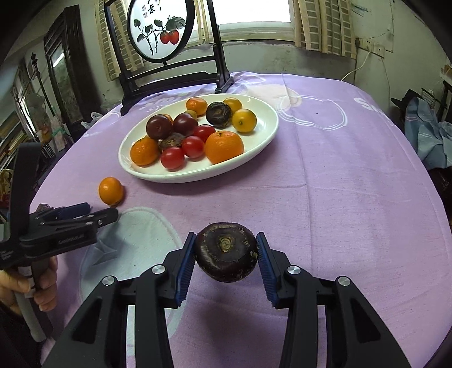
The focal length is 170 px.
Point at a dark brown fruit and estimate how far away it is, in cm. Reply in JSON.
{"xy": [225, 247], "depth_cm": 10.3}
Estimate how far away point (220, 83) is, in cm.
38.0
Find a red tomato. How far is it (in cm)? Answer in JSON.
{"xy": [171, 157], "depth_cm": 20.3}
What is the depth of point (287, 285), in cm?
6.9
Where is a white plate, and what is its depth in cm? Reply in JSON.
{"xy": [200, 174], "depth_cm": 17.0}
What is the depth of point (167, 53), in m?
0.35
